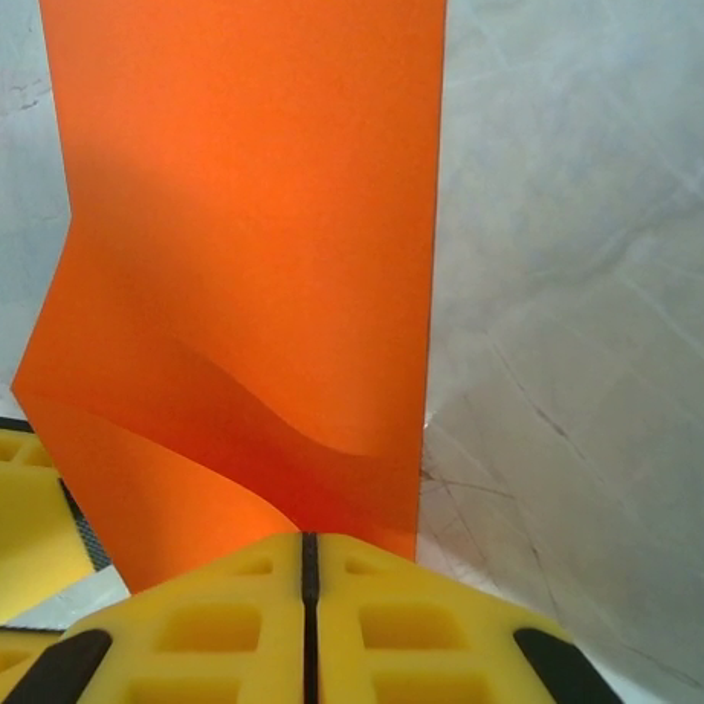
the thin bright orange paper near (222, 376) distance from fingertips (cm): 4.2
